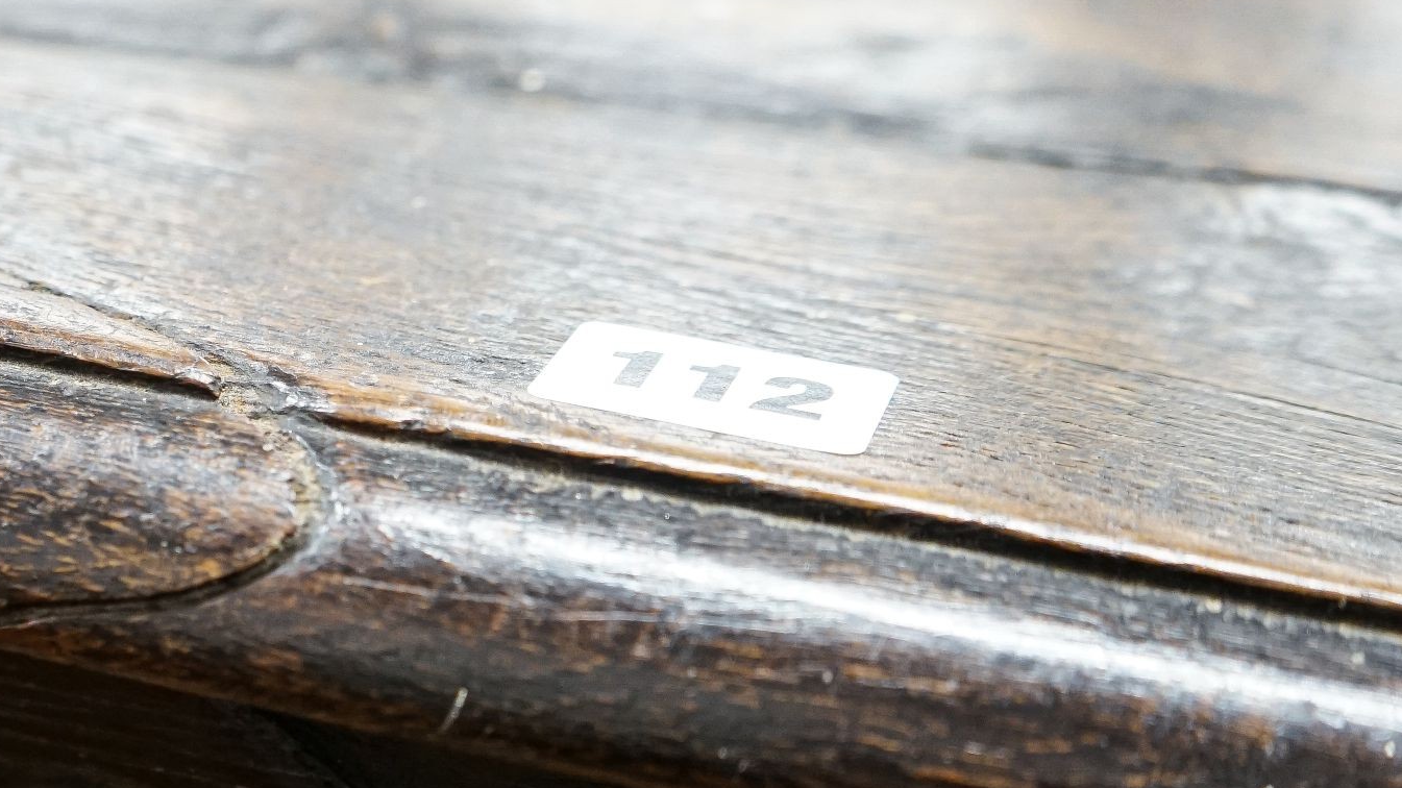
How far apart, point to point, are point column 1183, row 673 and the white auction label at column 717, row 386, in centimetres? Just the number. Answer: 5.8
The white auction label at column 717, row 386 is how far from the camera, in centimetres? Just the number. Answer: 44.3
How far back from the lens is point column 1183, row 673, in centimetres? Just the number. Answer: 42.2
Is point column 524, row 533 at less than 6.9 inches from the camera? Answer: no
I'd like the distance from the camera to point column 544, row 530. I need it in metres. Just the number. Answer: 0.432
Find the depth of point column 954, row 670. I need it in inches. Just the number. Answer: 16.7
